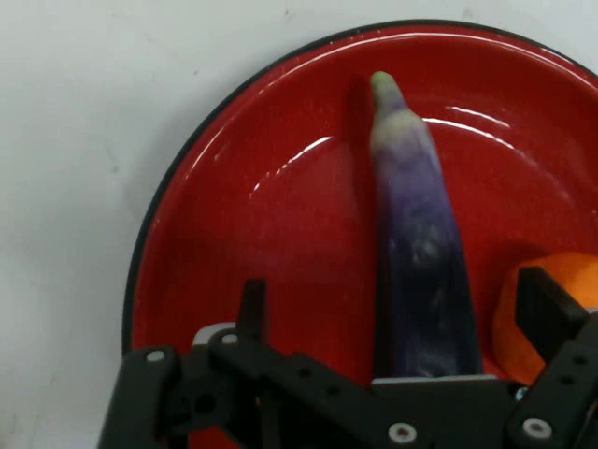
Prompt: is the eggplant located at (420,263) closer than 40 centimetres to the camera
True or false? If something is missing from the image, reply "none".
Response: true

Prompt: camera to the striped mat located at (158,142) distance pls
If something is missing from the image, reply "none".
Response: none

